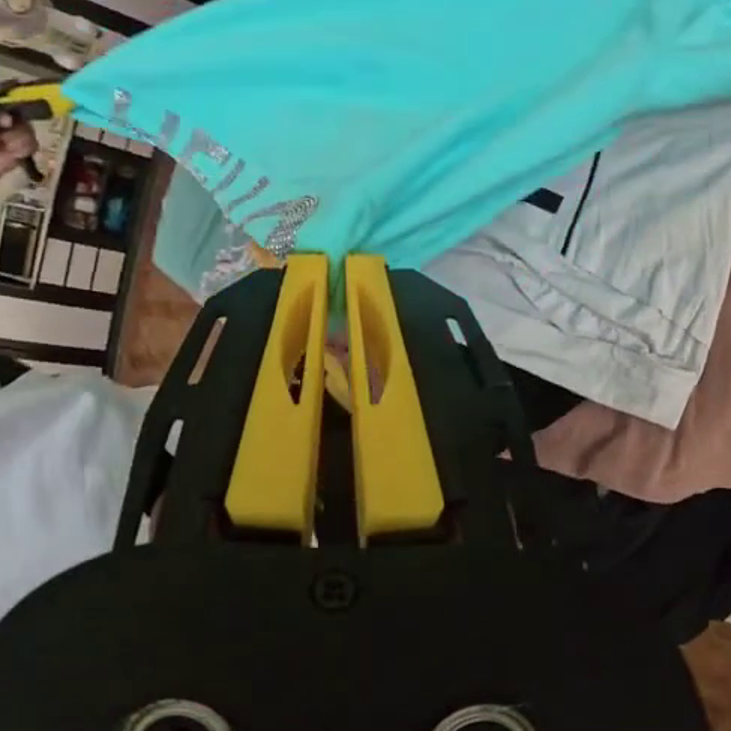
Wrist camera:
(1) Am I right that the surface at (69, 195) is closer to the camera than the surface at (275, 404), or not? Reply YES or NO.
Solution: NO
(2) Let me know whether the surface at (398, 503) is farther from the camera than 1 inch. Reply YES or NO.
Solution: YES
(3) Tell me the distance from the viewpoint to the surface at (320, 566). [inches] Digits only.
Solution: 2
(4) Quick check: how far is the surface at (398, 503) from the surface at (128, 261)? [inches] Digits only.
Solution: 184
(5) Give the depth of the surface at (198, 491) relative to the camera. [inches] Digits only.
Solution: 3
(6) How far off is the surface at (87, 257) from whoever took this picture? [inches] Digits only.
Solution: 143
